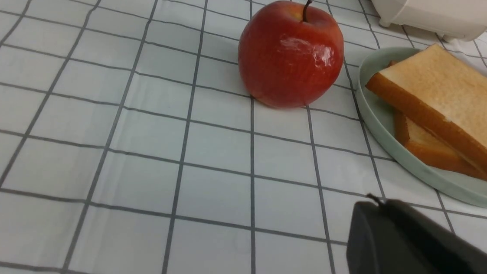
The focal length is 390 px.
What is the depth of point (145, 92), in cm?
28.5
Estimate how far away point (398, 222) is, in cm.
10.1
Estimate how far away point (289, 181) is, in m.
0.26
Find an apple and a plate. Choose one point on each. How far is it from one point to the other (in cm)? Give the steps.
Apple: pixel (290, 52), depth: about 26.4 cm
Plate: pixel (467, 188), depth: about 27.3 cm
Difference in the image plane: about 15.5 cm
Depth difference = 27.3 - 26.4 = 0.9 cm
Straight-line distance = sqrt(difference in the image plane^2 + depth difference^2) = sqrt(15.5^2 + 0.9^2) = 15.5 cm
